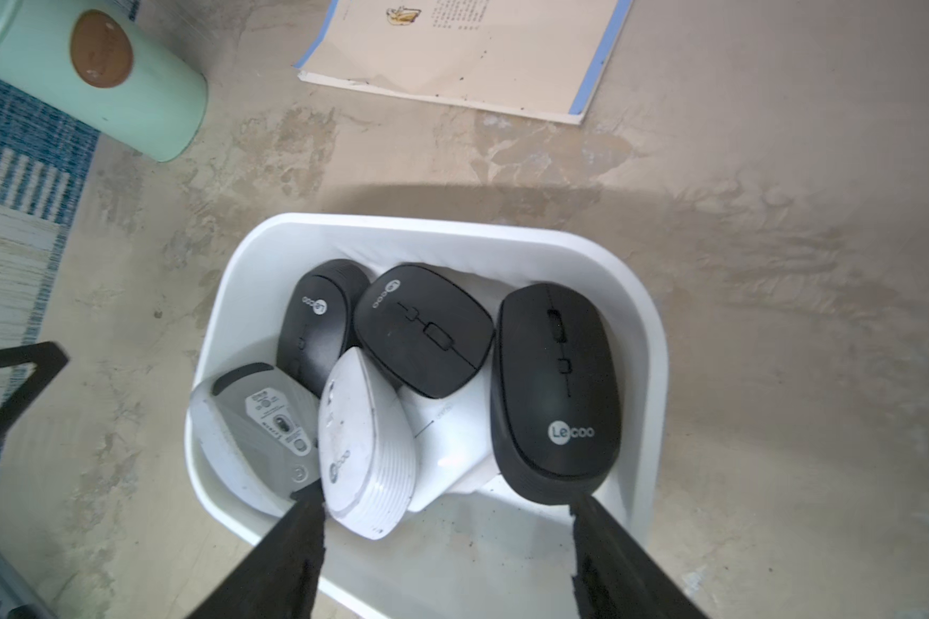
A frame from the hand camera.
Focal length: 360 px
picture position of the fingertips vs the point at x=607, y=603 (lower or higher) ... Higher.
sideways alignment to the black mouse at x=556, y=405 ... Right by 4.8 cm.
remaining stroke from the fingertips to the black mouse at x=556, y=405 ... 6.5 cm.
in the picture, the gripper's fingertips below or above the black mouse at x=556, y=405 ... Below.
